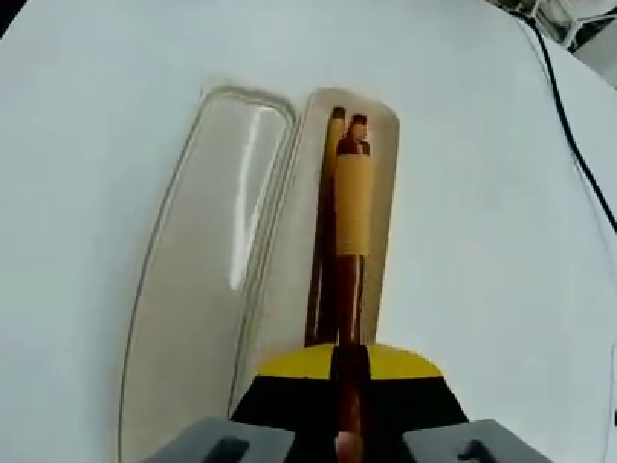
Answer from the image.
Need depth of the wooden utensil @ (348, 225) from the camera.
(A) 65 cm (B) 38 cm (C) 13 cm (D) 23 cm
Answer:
C
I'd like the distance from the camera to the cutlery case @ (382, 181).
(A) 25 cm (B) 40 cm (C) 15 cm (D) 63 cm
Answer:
C
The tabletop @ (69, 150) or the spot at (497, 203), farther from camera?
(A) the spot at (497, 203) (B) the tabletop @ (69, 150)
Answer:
A
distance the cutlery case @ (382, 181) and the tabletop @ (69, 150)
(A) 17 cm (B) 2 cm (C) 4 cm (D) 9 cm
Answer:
A
